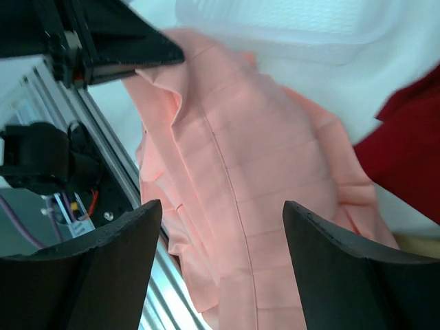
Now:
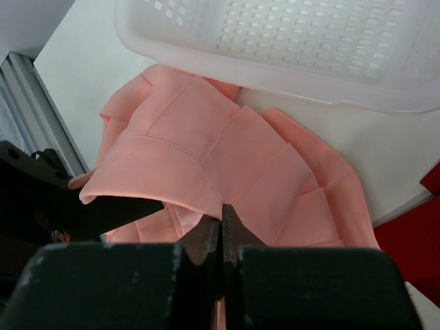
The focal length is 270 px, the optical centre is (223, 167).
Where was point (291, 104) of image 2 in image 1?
[288, 78]
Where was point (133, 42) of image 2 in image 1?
[189, 24]
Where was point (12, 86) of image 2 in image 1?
[46, 82]
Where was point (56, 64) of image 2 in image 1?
hidden
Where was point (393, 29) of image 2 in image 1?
[349, 31]
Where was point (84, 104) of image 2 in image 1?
[116, 92]
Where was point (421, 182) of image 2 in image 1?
[375, 117]
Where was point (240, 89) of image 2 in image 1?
[251, 71]
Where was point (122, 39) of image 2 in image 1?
[181, 22]
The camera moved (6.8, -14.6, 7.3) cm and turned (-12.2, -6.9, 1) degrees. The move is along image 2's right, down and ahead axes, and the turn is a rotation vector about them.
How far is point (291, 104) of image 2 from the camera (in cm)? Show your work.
Match in image 1: (288, 78)
Lens distortion: small
Corrected for the turn = (288, 78) rotated by (12.2, 6.9, -1) degrees = (330, 1)
Parallax in y = 1 - 104 = -103 px
Pixels from centre = 1 - 167 = -166 px
Depth = (focal length · move down - pixels from centre · move ahead) / parallax = (270 · (-14.6) - (-166) · 7.3) / (-103) = (-3942 - (-1211.8)) / (-103) = -2730.2 / (-103) = 26.5 cm
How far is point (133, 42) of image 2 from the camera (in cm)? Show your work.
Match in image 1: (189, 24)
Lens distortion: small
Corrected for the turn = (189, 24) rotated by (12.2, 6.9, -1) degrees = (216, -58)
Parallax in y = -58 - 42 = -100 px
Pixels from centre = -58 - 167 = -225 px
Depth = (focal length · move down - pixels from centre · move ahead) / parallax = (270 · (-14.6) - (-225) · 7.3) / (-100) = (-3942 - (-1642.5)) / (-100) = -2299.5 / (-100) = 23.0 cm
